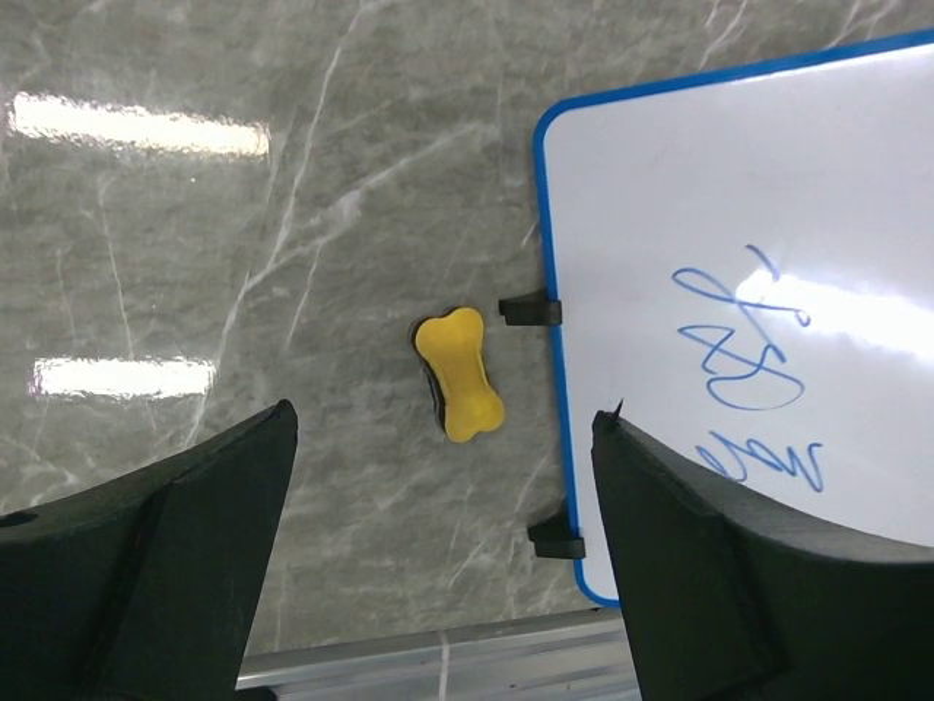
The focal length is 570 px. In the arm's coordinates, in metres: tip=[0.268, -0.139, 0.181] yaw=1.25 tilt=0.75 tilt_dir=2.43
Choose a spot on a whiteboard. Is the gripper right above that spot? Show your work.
Whiteboard: at (730, 219)
Where the gripper would land: (348, 326)
Offset right in the picture ≈ 0.172 m
Offset up in the picture ≈ 0.057 m
Picture right, in the arm's axes = (cos(yaw), sin(yaw)) = (cos(1.25), sin(1.25)) = (0.315, 0.949)
Picture up, in the arm's axes = (-sin(yaw), cos(yaw)) = (-0.949, 0.315)
Move = offset right * picture right + offset up * picture up = 0.172 * (0.315, 0.949) + 0.057 * (-0.949, 0.315) = (0.000, 0.181) m
Goal = tip + move = (0.268, -0.139) + (0.000, 0.181) = (0.268, 0.042) m
Length of the move = sqrt(0.000^2 + 0.181^2) = 0.181 m
Lined up (within 0.02 m)? 0.181 >= 0.02, so no
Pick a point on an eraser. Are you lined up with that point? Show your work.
Eraser: at (458, 376)
Where the gripper would land: (348, 326)
Offset right in the picture ≈ 0.056 m
Offset up in the picture ≈ -0.027 m
Picture right, in the arm's axes = (cos(yaw), sin(yaw)) = (cos(1.25), sin(1.25)) = (0.315, 0.949)
Picture up, in the arm's axes = (-sin(yaw), cos(yaw)) = (-0.949, 0.315)
Move = offset right * picture right + offset up * picture up = 0.056 * (0.315, 0.949) + (-0.027) * (-0.949, 0.315) = (0.043, 0.045) m
Goal = tip + move = (0.268, -0.139) + (0.043, 0.045) = (0.311, -0.094) m
Length of the move = sqrt(0.043^2 + 0.045^2) = 0.062 m
Lined up (within 0.02 m)? 0.062 >= 0.02, so no
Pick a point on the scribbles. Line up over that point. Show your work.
Scribbles: at (746, 365)
Where the gripper would land: (348, 326)
Offset right in the picture ≈ 0.188 m
Offset up in the picture ≈ -0.014 m
Picture right, in the arm's axes = (cos(yaw), sin(yaw)) = (cos(1.25), sin(1.25)) = (0.315, 0.949)
Picture up, in the arm's axes = (-sin(yaw), cos(yaw)) = (-0.949, 0.315)
Move = offset right * picture right + offset up * picture up = 0.188 * (0.315, 0.949) + (-0.014) * (-0.949, 0.315) = (0.073, 0.174) m
Goal = tip + move = (0.268, -0.139) + (0.073, 0.174) = (0.341, 0.035) m
Length of the move = sqrt(0.073^2 + 0.174^2) = 0.189 m
Already lined up (within 0.02 m)? 0.189 >= 0.02, so no
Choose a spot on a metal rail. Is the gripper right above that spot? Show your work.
Metal rail: at (438, 665)
Where the gripper would land: (348, 326)
Offset right in the picture ≈ 0.053 m
Offset up in the picture ≈ -0.229 m
Picture right, in the arm's axes = (cos(yaw), sin(yaw)) = (cos(1.25), sin(1.25)) = (0.315, 0.949)
Picture up, in the arm's axes = (-sin(yaw), cos(yaw)) = (-0.949, 0.315)
Move = offset right * picture right + offset up * picture up = 0.053 * (0.315, 0.949) + (-0.229) * (-0.949, 0.315) = (0.234, -0.022) m
Goal = tip + move = (0.268, -0.139) + (0.234, -0.022) = (0.502, -0.161) m
Length of the move = sqrt(0.234^2 + (-0.022)^2) = 0.235 m
Lined up (within 0.02 m)? 0.235 >= 0.02, so no
